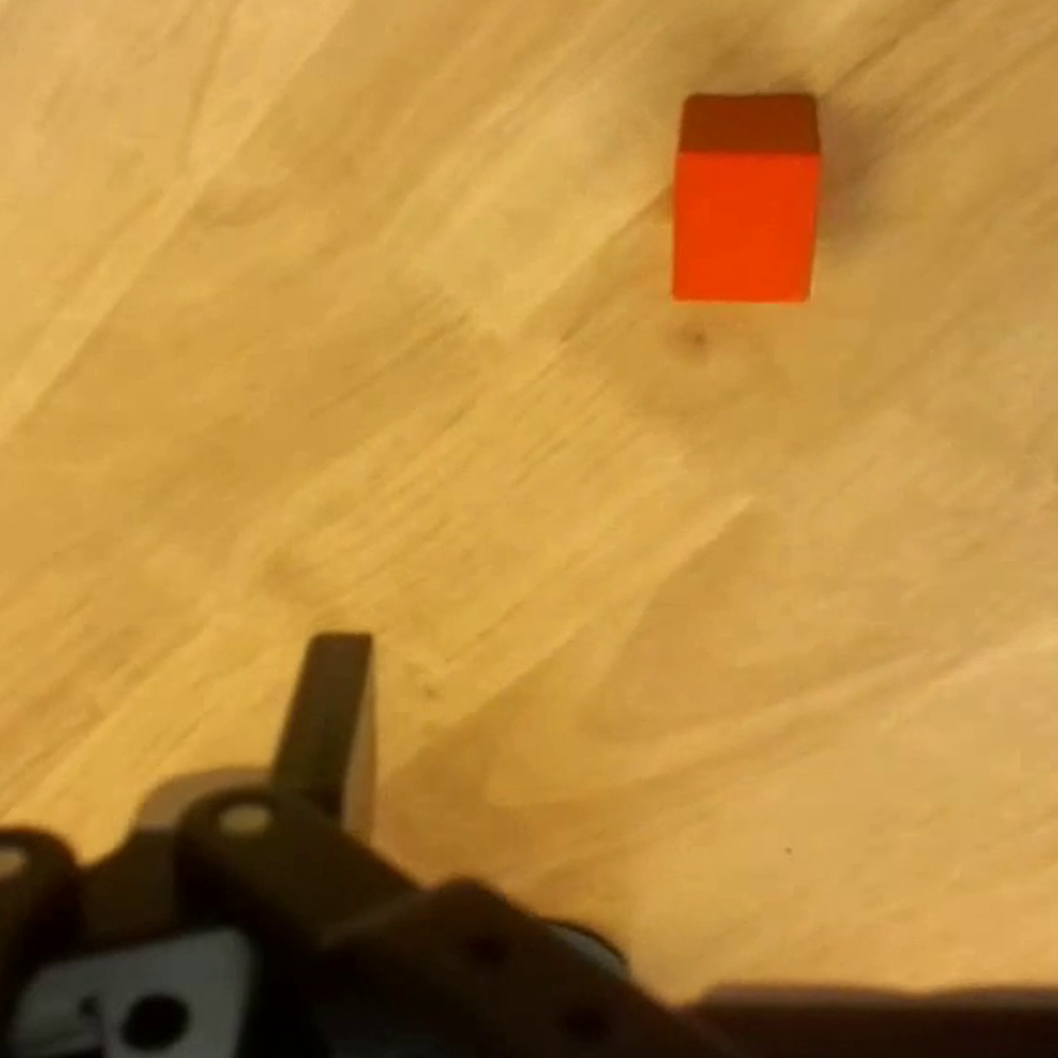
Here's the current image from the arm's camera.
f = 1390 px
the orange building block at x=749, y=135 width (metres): 0.03
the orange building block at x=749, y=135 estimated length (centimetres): 4
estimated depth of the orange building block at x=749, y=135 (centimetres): 28
